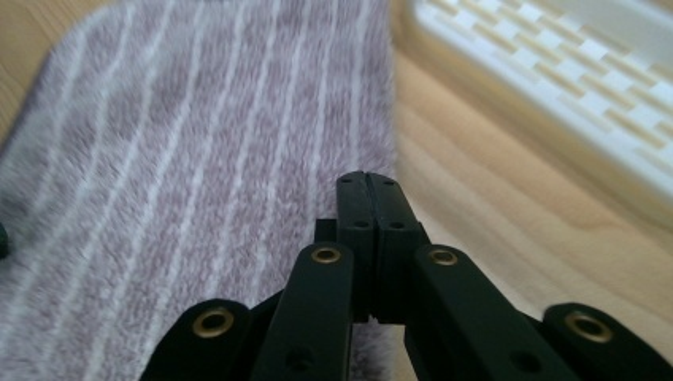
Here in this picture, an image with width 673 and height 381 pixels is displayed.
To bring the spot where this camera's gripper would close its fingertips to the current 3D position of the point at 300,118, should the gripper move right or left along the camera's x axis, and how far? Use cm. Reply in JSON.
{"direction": "left", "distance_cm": 2.2}

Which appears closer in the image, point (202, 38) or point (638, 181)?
point (638, 181)

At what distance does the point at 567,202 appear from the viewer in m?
0.130

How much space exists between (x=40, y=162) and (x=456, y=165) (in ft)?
0.511

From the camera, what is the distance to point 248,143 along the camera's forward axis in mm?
119

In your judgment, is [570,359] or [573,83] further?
[573,83]

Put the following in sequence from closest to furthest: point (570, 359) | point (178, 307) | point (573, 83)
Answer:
point (570, 359)
point (178, 307)
point (573, 83)

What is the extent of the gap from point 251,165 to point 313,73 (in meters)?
0.058

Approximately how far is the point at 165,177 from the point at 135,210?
0.014 m

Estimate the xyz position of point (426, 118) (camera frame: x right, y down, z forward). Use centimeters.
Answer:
(3.9, -3.1, 14.7)

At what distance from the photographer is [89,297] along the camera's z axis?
9.1 cm

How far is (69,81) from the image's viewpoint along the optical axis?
0.488 ft

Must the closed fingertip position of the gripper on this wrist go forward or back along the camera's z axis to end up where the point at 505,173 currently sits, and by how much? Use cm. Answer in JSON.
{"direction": "forward", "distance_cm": 2.3}

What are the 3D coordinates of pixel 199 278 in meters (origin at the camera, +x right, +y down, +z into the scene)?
(-0.037, 0.024, 0.094)

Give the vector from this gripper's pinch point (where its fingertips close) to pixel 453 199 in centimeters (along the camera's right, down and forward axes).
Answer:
(3.5, -0.3, 1.7)

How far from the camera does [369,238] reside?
0.076m

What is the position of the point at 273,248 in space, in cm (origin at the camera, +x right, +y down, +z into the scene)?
(-1.8, 1.7, 9.8)

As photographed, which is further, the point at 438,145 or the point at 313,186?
the point at 438,145

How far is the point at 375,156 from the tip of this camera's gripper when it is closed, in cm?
2.0

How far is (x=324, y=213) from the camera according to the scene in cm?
10.3

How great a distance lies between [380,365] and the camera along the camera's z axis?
0.083 m

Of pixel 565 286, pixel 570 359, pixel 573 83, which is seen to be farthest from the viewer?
pixel 573 83

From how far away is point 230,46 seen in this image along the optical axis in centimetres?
16.1

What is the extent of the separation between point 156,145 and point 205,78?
0.049 m

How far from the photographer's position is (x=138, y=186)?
0.357 ft

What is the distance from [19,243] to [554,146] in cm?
19.4

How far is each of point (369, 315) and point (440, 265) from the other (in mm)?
23
